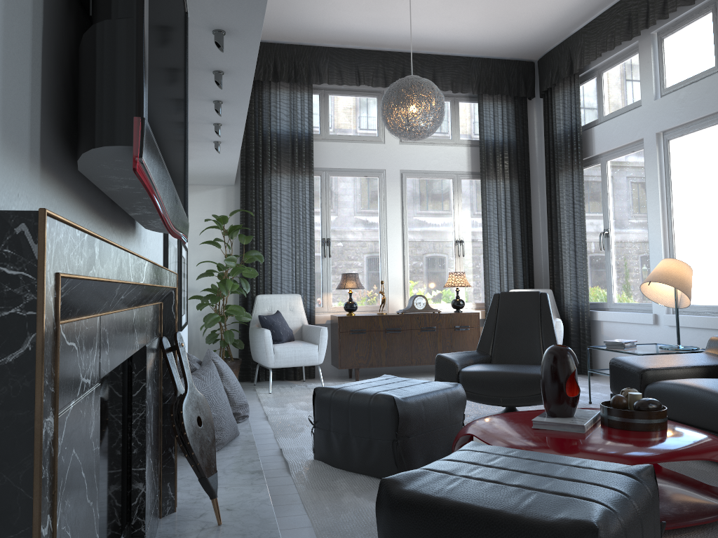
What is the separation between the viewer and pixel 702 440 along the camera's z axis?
7.32ft

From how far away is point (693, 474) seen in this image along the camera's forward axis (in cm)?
274

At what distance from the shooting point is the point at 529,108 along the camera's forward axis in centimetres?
686

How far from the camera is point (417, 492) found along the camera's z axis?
1509 millimetres

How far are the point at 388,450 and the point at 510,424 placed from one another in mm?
577

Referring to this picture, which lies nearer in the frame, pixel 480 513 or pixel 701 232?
pixel 480 513

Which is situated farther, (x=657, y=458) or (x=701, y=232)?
(x=701, y=232)

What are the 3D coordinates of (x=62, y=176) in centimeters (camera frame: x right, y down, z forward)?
(-40, -9, 85)

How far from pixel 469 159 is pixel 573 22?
1662 millimetres

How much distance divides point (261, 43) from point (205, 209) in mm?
1712

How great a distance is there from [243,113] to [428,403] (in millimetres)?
1935

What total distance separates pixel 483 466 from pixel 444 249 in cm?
492

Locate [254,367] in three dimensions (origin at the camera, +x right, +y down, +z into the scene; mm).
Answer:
(-974, 1154, 5811)

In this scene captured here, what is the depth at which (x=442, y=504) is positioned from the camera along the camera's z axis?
1447 mm

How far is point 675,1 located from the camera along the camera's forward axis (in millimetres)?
4665

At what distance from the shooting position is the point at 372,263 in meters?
6.34

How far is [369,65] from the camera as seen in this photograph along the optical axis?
6.29m

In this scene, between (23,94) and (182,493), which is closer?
(23,94)

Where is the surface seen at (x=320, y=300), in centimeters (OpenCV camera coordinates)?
(-39, 57, 619)

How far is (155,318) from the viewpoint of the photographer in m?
1.80

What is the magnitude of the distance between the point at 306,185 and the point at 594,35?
9.91ft

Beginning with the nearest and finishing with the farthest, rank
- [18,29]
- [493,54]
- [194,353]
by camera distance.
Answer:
[18,29]
[194,353]
[493,54]

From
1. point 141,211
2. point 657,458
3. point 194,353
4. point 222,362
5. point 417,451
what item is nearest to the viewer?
point 141,211
